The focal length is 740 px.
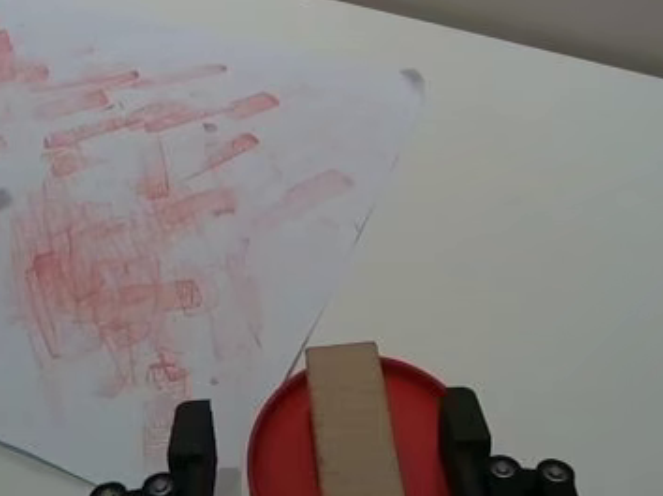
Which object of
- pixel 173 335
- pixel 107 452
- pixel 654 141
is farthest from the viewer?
pixel 654 141

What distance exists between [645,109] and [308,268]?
14.9 cm

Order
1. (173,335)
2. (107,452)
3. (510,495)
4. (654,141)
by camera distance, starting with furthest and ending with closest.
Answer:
(654,141) > (173,335) > (107,452) > (510,495)

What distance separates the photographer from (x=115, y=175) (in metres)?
0.282

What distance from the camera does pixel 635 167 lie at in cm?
27.5

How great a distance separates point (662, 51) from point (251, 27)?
0.179m

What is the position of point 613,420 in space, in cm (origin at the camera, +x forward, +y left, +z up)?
(22.3, -8.4, -5.1)

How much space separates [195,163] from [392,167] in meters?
0.076

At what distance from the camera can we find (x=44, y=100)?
12.13 inches

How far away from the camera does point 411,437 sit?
0.202m

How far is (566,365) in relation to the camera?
0.234m

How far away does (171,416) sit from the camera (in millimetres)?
224

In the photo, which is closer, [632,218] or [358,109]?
[632,218]

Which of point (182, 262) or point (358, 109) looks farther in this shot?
point (358, 109)

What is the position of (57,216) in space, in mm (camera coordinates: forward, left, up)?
(271, 102, 12)

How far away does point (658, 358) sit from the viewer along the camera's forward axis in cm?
23.3

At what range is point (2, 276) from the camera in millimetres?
255

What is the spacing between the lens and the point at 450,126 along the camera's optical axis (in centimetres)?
29.3

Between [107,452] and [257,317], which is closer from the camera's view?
[107,452]

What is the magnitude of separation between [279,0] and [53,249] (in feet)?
0.543

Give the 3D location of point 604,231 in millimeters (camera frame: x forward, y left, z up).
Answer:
(260, -95, 6)

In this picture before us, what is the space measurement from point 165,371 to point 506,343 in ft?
0.358
